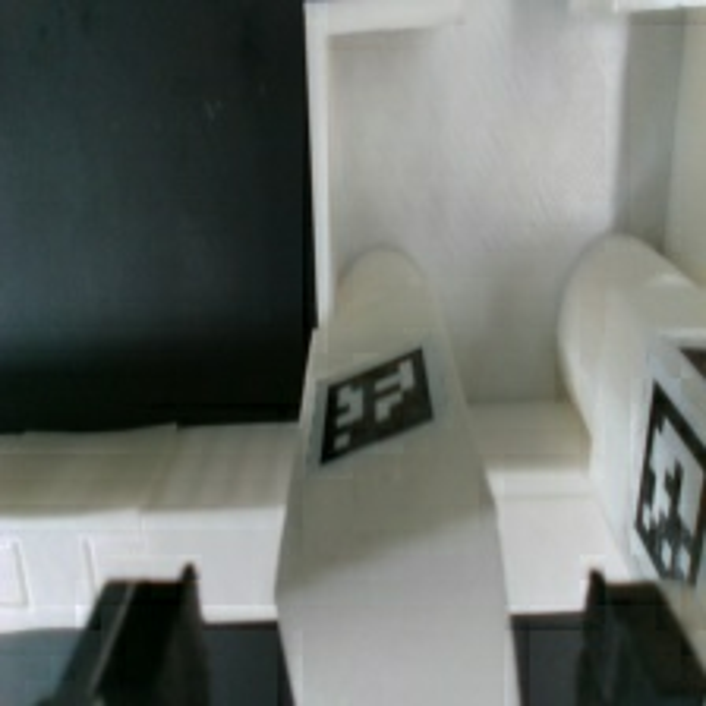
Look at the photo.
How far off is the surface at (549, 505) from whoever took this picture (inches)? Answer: 5.2 inches.
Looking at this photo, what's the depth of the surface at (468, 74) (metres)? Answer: 0.135 metres.
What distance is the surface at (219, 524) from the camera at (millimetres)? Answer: 132 millimetres.
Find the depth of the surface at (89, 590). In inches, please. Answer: 5.4 inches.
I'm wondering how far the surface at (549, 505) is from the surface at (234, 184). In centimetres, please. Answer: 10.0 centimetres.
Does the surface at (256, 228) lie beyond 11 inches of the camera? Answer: No.
